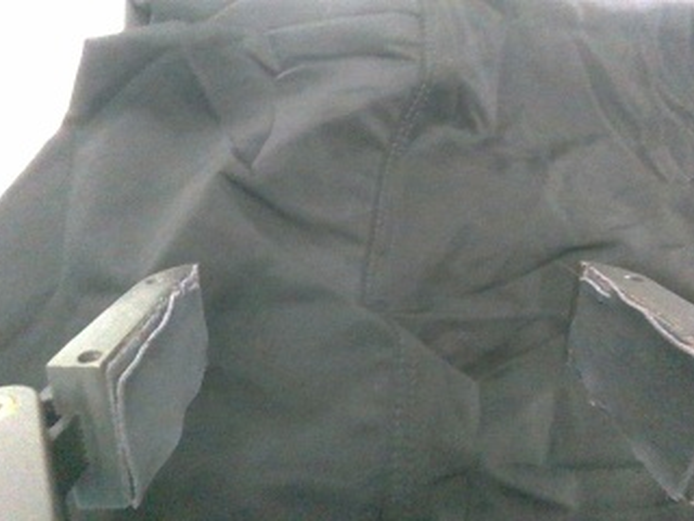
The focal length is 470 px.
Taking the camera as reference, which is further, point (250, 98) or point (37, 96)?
point (250, 98)

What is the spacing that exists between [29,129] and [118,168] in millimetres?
28

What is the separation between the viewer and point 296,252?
0.170 metres

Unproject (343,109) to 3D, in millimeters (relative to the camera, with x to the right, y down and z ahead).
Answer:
(-1, -59, 184)

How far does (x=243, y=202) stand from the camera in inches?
6.67

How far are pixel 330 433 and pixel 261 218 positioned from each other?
0.258 ft

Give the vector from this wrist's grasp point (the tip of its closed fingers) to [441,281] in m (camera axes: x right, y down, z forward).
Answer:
(0.028, 0.000, 0.066)

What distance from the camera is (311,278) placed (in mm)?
169

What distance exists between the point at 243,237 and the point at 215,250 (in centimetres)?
1.1

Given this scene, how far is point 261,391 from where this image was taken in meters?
0.161

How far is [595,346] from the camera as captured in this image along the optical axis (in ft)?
0.299

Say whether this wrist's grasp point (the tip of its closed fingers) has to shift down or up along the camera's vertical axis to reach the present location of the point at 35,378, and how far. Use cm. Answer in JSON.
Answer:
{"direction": "down", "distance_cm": 2.7}

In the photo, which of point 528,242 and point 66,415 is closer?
point 66,415

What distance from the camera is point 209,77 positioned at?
7.04 inches

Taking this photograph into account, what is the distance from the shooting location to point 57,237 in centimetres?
15.4

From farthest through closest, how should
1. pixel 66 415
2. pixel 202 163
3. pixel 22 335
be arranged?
pixel 202 163, pixel 22 335, pixel 66 415

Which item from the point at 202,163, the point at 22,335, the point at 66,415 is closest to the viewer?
the point at 66,415

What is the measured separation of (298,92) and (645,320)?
0.488ft

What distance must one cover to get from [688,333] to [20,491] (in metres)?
0.091

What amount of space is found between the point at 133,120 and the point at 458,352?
0.481 feet

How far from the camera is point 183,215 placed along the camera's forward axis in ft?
0.527

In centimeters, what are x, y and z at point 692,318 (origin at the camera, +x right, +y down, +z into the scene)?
(5.7, 0.9, 7.7)

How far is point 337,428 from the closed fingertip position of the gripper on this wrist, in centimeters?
6.8

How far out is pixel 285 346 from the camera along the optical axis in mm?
164

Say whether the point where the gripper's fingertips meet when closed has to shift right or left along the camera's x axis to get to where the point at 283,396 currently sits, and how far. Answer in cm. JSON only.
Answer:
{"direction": "left", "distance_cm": 3.0}

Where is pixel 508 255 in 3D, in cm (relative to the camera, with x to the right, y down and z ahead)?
(6.4, -0.2, 18.7)

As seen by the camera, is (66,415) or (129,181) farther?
(129,181)
